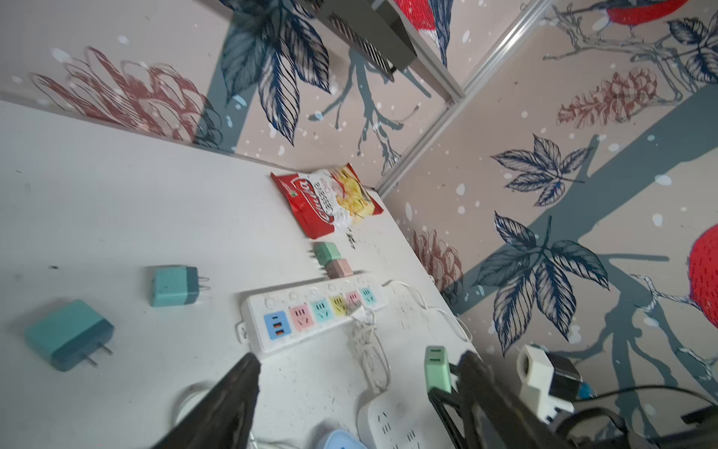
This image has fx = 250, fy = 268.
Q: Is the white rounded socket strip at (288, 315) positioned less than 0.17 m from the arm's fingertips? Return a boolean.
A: false
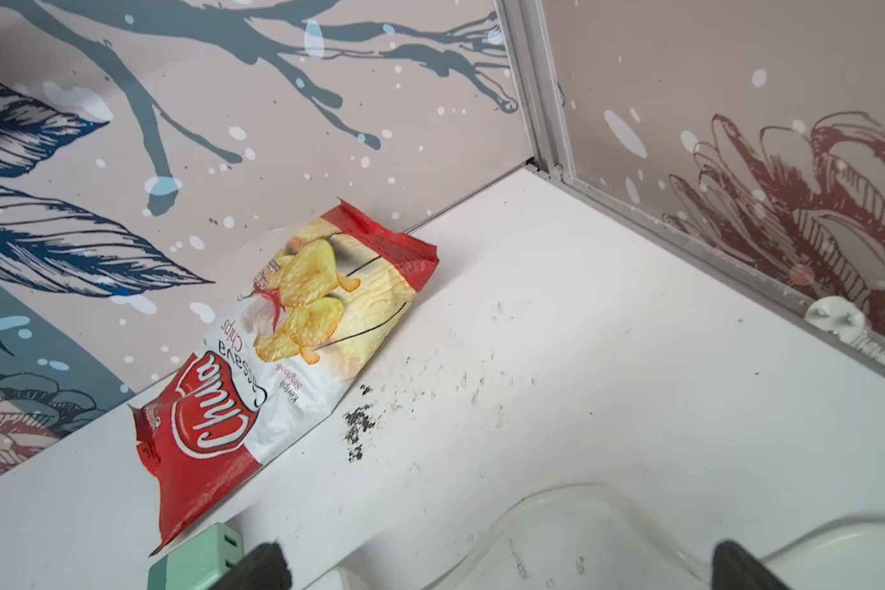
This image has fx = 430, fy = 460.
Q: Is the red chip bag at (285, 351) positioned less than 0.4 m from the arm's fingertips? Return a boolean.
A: true
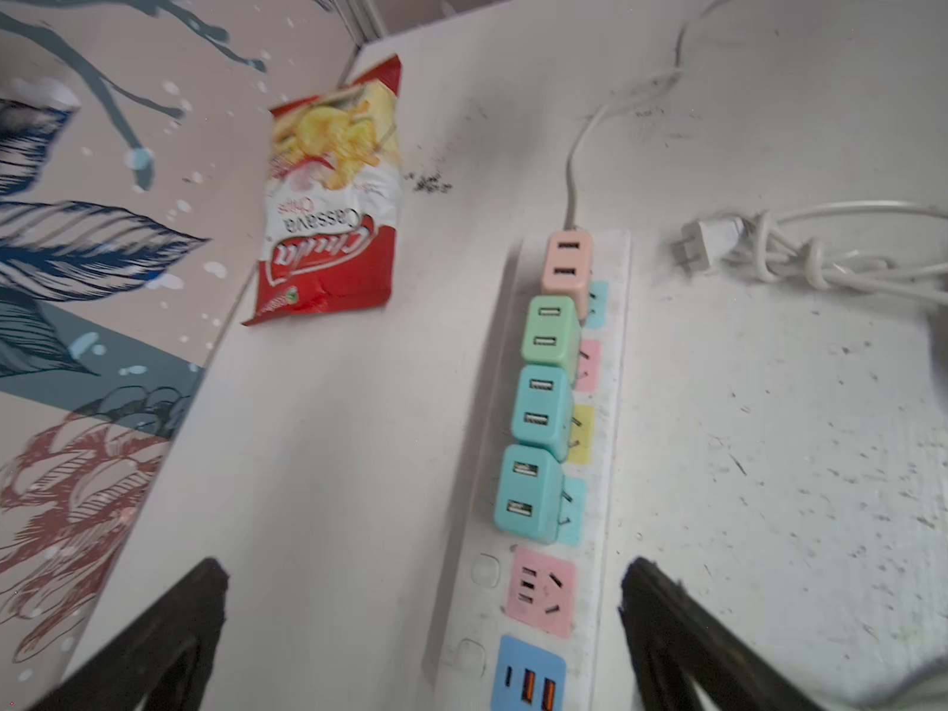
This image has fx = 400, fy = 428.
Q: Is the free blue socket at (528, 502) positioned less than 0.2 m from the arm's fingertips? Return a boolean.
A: true
